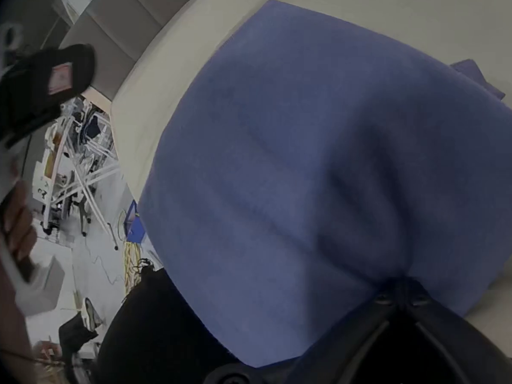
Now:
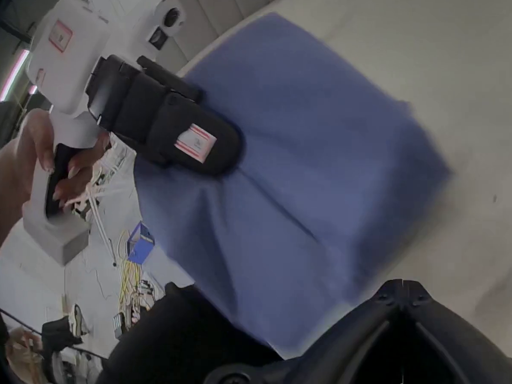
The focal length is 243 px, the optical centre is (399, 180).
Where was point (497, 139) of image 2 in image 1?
out of view
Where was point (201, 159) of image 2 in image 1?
moved
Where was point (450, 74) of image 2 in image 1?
out of view
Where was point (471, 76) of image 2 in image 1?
out of view
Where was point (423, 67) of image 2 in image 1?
out of view
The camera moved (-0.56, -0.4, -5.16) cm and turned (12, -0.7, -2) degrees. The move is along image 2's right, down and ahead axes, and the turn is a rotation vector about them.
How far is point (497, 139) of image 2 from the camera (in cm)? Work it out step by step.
In image 1: out of view, so can't triangulate
Estimated depth: about 19.6 cm
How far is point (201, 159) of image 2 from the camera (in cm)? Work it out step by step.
In image 1: it moved, so can't triangulate
Estimated depth: about 11.9 cm
